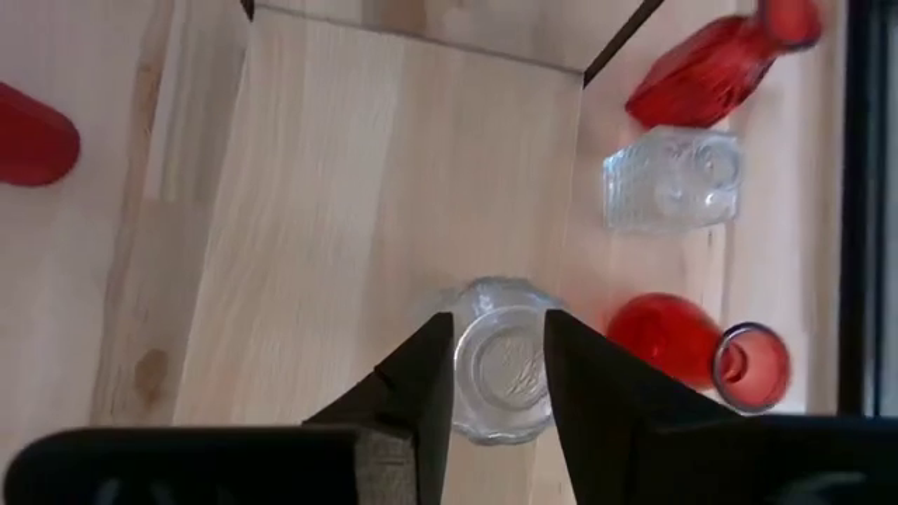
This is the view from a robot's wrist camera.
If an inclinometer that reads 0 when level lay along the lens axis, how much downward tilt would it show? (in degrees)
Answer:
~82°.
